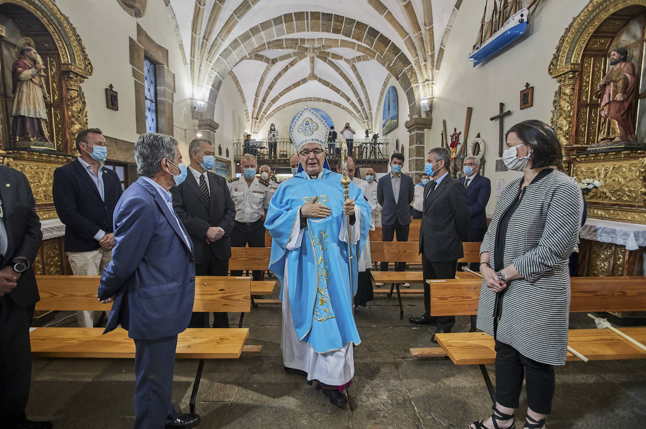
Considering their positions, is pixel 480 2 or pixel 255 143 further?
pixel 255 143

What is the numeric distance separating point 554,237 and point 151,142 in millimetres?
1934

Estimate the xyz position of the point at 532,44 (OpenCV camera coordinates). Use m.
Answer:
(3.44, -2.79, 5.40)

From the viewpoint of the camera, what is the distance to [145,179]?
1.60 meters

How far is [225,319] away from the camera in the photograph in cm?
309

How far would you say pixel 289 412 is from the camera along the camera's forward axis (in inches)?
83.7

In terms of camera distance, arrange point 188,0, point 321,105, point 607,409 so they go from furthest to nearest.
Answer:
point 321,105 → point 188,0 → point 607,409

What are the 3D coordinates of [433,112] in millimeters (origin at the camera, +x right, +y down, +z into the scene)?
(3314, -3074, 9891)

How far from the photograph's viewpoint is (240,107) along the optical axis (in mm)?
16328

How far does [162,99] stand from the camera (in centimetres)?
801

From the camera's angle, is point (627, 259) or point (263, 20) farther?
point (263, 20)

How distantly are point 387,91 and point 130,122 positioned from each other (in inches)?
457

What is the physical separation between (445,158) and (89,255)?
356 centimetres

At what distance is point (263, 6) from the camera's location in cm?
992

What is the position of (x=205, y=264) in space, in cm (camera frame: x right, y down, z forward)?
(-112, 47, 312)

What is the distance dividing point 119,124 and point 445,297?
6.25 meters

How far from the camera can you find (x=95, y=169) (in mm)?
3188

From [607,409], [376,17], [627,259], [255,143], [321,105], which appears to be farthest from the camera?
[321,105]

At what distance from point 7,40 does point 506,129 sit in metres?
7.47

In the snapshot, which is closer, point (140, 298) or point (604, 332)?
point (140, 298)

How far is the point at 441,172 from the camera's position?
10.7 ft

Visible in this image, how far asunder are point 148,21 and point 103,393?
298 inches

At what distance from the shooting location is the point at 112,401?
2230mm
